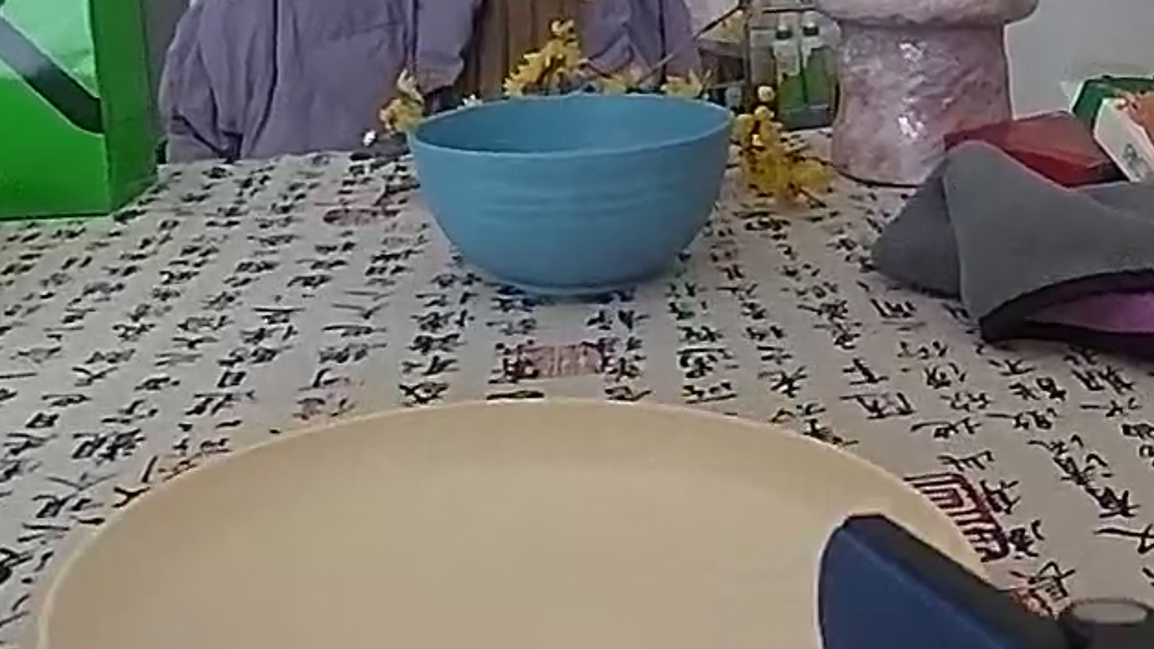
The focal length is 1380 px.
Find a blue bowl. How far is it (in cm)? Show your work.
Location: (550, 190)
Opposite edges: (424, 195), (716, 195)
Apparent span = 716 - 424 = 292 px
Actual span ≈ 12.5 cm
Depth = focal length * actual span / apparent span = 1380 * 12.5 / 292 = 59.1 cm
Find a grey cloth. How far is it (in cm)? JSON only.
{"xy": [990, 233], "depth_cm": 49.8}
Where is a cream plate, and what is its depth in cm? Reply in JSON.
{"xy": [458, 648], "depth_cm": 30.9}
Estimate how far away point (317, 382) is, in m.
0.522
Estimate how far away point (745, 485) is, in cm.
33.6
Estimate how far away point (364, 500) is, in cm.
35.1
